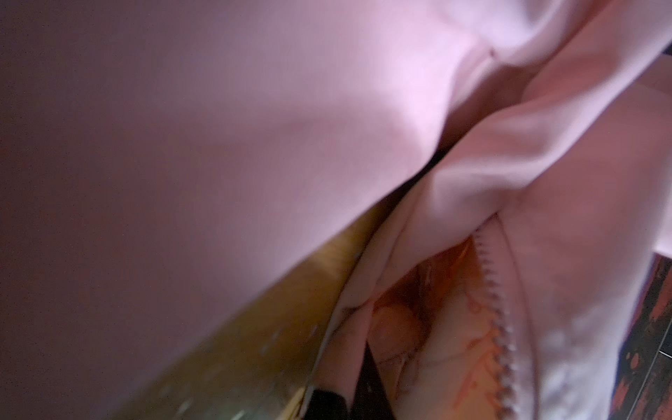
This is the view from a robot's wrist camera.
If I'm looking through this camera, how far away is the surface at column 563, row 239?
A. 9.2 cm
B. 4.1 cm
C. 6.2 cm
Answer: C. 6.2 cm
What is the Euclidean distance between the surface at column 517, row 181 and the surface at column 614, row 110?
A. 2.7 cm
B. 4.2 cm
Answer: A. 2.7 cm
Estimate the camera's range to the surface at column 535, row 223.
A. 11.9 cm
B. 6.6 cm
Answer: B. 6.6 cm
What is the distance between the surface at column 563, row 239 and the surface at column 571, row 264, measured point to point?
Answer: 0.6 cm
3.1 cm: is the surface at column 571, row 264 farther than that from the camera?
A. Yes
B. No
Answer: A. Yes
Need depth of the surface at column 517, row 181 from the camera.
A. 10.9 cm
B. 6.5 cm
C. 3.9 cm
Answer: B. 6.5 cm
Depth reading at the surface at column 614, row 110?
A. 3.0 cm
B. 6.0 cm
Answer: B. 6.0 cm
